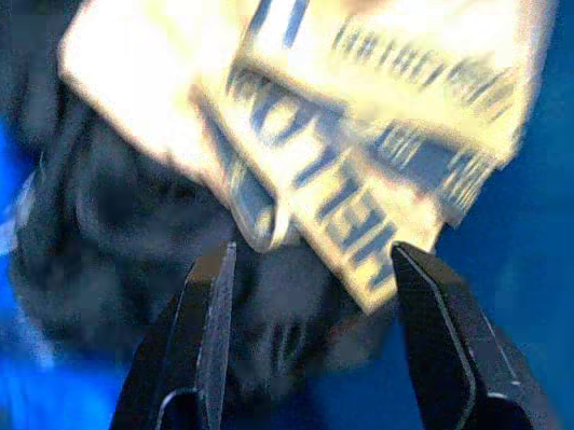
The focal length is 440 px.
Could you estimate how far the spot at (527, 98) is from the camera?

186 mm

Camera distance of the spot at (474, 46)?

183 mm

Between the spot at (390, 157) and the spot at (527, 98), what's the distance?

64 mm

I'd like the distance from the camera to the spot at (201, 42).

168 mm

